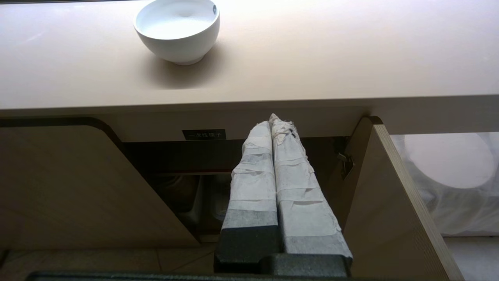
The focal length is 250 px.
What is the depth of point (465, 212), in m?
0.810
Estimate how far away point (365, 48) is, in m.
0.384
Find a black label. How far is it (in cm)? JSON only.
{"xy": [204, 134], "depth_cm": 39.8}
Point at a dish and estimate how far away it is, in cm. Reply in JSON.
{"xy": [177, 29], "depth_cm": 38.4}
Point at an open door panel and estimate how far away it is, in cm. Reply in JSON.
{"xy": [390, 202], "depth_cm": 34.0}
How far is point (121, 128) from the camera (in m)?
0.384
